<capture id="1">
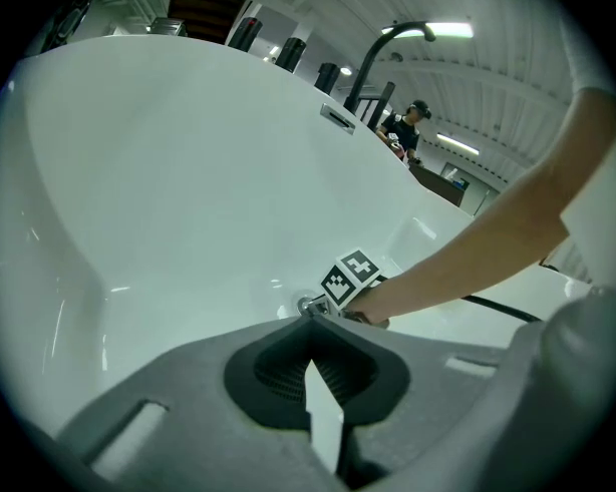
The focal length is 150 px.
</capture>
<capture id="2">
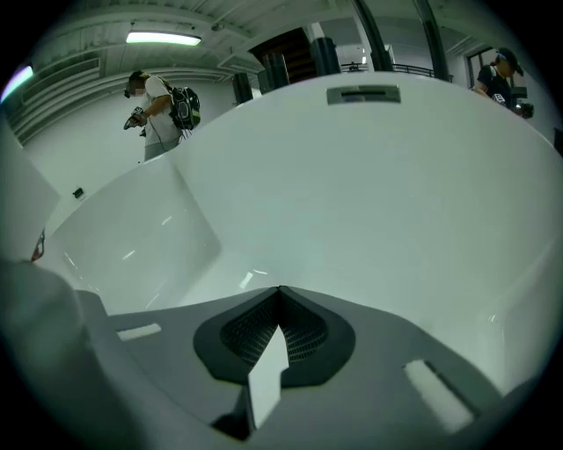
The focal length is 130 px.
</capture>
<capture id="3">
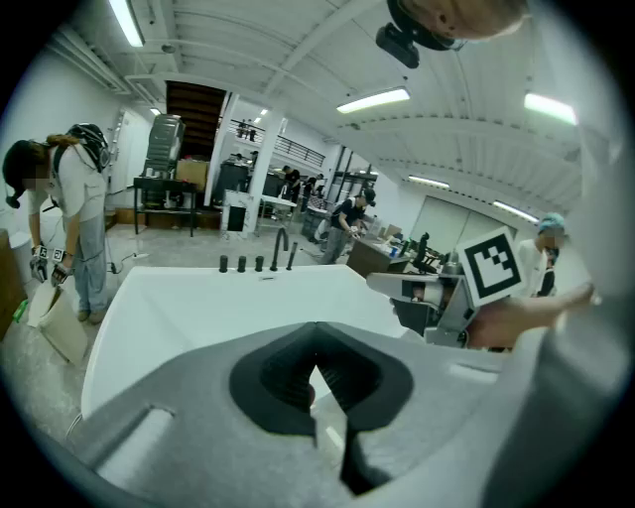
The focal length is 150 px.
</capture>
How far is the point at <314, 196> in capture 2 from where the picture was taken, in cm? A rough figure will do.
26 cm
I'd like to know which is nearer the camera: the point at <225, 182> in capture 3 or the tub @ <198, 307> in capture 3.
the tub @ <198, 307> in capture 3
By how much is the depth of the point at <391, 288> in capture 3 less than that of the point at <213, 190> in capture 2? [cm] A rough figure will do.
25 cm
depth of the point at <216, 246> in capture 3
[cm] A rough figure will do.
208 cm
